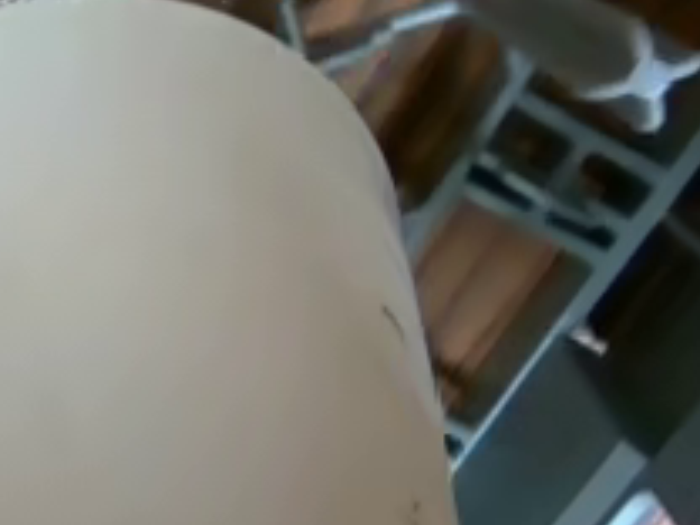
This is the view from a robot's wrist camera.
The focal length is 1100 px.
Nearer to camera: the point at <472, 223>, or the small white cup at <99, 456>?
The small white cup at <99, 456> is the nearer one.
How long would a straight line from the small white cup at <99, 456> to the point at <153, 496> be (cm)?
Best guess: 0.5 cm.
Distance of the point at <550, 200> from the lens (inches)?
8.8 in.
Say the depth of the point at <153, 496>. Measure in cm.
It's roughly 7.4 cm from the lens.
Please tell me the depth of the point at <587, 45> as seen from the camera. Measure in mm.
Its depth is about 147 mm.
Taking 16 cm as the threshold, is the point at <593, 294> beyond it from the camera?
Yep.
